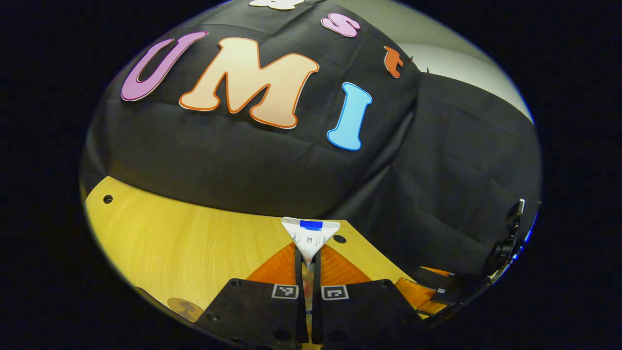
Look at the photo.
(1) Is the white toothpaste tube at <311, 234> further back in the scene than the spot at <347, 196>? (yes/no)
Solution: no
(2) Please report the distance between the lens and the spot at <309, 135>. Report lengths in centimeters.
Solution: roughly 48 centimeters
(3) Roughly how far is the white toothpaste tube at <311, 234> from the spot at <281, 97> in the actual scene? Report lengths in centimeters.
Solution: roughly 43 centimeters
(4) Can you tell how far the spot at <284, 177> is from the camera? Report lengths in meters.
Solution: roughly 0.50 meters
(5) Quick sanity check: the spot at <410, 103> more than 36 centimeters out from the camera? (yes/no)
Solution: yes
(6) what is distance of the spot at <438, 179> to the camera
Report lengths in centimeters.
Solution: roughly 53 centimeters
